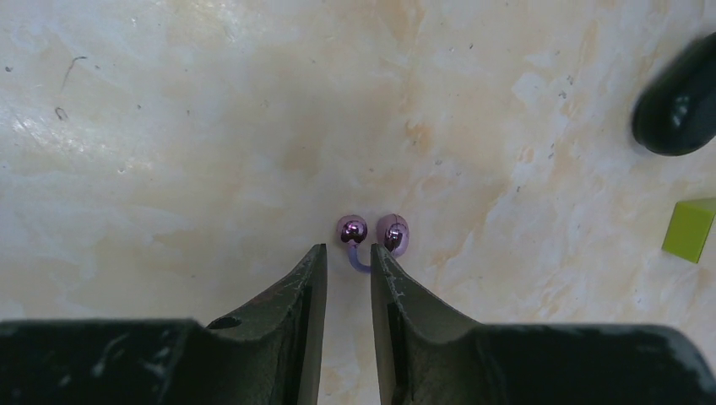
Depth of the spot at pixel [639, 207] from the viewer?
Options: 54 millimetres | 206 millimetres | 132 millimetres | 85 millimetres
206 millimetres
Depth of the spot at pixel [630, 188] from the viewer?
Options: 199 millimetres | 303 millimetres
199 millimetres
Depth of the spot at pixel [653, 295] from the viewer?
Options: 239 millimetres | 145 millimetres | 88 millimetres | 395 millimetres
239 millimetres
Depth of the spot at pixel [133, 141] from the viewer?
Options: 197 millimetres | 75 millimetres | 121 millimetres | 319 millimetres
121 millimetres
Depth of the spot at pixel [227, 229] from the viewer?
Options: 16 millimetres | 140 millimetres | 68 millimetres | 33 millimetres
140 millimetres
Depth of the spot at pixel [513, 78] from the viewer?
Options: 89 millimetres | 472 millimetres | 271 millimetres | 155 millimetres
155 millimetres
